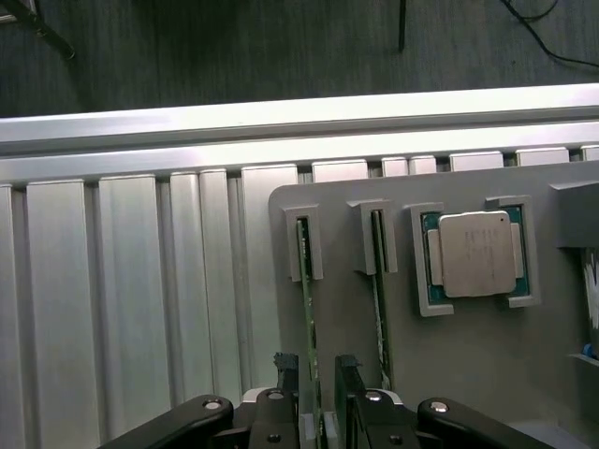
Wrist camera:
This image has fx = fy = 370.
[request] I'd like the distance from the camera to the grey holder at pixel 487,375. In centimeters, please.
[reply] about 20.0 cm
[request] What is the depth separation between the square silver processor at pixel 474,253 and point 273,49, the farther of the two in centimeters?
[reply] about 87.5 cm
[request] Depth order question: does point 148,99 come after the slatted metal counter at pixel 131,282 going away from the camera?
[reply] yes
